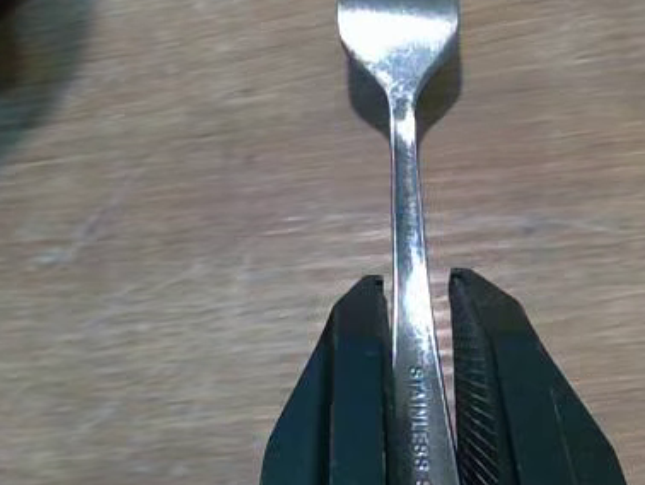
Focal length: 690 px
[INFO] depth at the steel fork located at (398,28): 136 mm
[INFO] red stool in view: nope
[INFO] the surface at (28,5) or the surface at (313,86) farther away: the surface at (28,5)
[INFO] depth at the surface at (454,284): 102 mm
